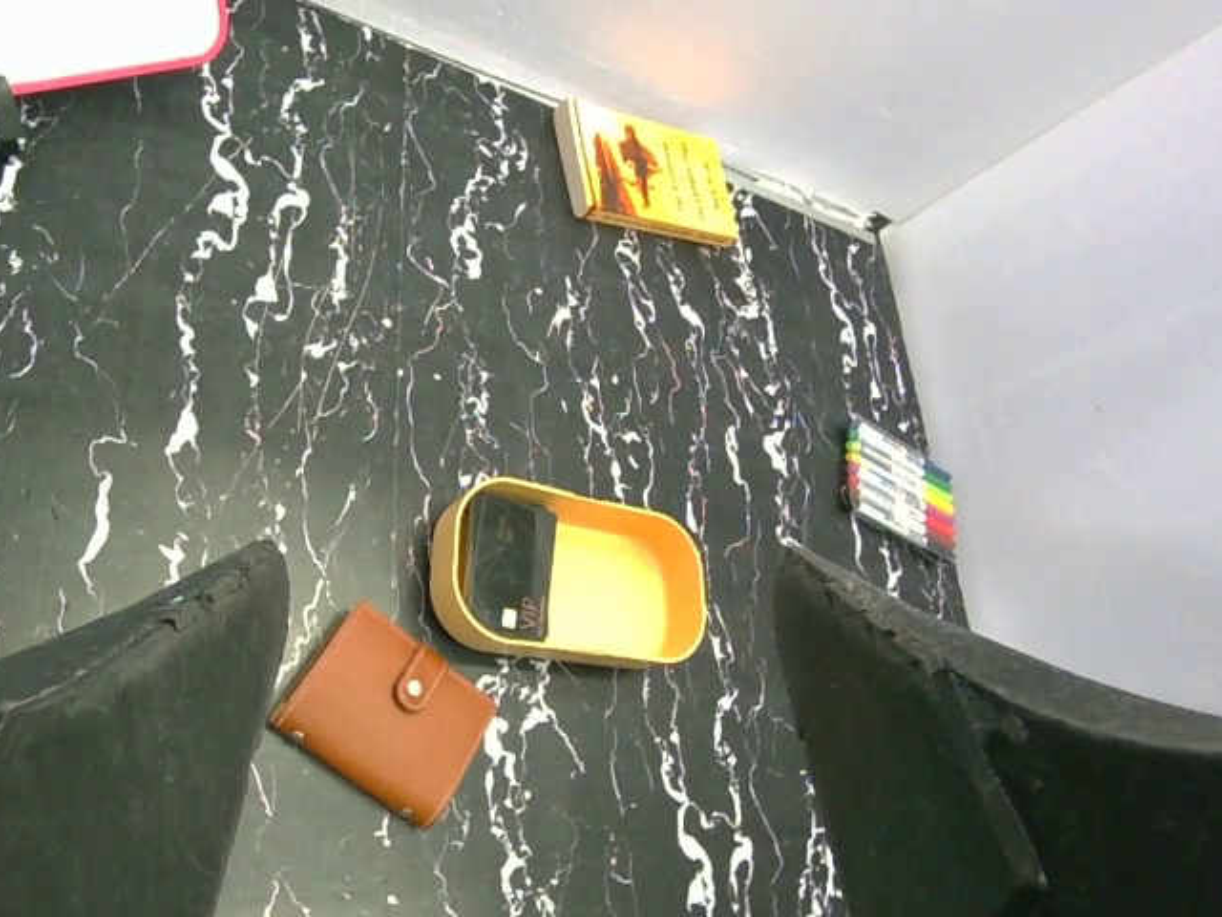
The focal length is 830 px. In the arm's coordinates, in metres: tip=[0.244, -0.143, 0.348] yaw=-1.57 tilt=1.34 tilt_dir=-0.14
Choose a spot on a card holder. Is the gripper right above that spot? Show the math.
Card holder: pixel (384, 711)
Spot straight below the gripper: (172, 736)
Error right in the image ~ 0.101 m
Error up in the image ~ 0.018 m
Image right, in the arm's axes = (cos(yaw), sin(yaw)) = (cos(-1.57), sin(-1.57)) = (0.001, -1.000)
Image up, in the arm's axes = (-sin(yaw), cos(yaw)) = (1.000, 0.001)
Move = error right * image right + error up * image up = 0.101 * (0.001, -1.000) + 0.018 * (1.000, 0.001) = (0.018, -0.101) m
Goal = tip + move = (0.244, -0.143) + (0.018, -0.101) = (0.262, -0.244) m
Length of the move = sqrt(0.018**2 + (-0.101)**2) = 0.103 m
Lined up (within 0.02 m)? 0.103 >= 0.02, so no
